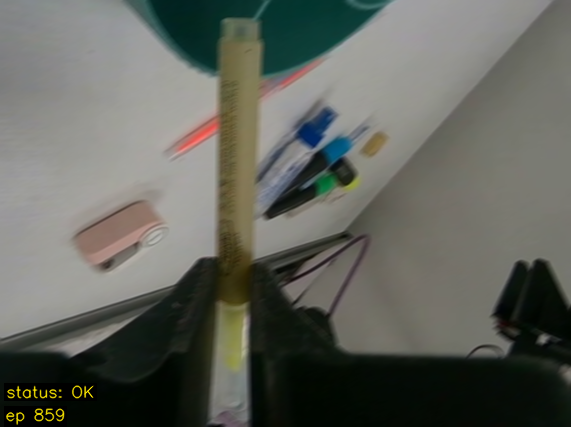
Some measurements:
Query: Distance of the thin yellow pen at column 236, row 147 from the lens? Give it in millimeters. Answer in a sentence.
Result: The depth at the thin yellow pen at column 236, row 147 is 124 mm.
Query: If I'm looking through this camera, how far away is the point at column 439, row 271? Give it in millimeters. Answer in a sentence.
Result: Relative to the camera, the point at column 439, row 271 sits at a depth of 972 mm.
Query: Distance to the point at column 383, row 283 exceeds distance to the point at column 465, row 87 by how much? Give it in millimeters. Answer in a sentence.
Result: Compared with the point at column 465, row 87, the point at column 383, row 283 is farther from the lens by 285 mm.
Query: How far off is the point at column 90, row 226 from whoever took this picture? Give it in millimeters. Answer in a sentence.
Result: The range from the camera to the point at column 90, row 226 is 339 mm.
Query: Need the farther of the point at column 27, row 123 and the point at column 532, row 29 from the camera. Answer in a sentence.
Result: Comparing the point at column 27, row 123 with the point at column 532, row 29, the object at greater depth is the point at column 532, row 29.
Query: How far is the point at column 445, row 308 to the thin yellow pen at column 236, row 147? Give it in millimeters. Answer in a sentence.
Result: As the crow flies, the point at column 445, row 308 to the thin yellow pen at column 236, row 147 is 935 mm.
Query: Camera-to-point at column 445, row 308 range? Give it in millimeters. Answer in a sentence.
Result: The depth at the point at column 445, row 308 is 973 mm.
